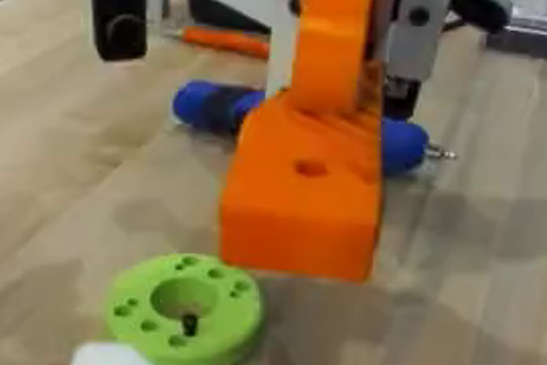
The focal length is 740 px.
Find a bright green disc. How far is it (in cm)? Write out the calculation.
Location: (179, 286)
Edge pixels: (106, 316), (262, 316)
Apparent span = 262 - 106 = 156 px
Real span ≈ 8.3 cm
Depth = focal length · real span / apparent span = 740 · 8.3 / 156 = 39.4 cm
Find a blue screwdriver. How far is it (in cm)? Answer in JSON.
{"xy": [209, 104], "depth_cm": 59.0}
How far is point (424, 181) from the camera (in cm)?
56.9
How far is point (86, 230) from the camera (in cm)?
48.8
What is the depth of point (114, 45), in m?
0.390
